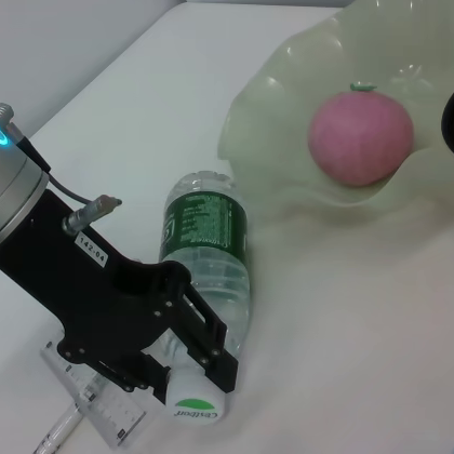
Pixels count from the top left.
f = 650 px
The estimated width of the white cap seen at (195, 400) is 0.031 m.
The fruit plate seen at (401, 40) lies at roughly 0.492 m from the camera.
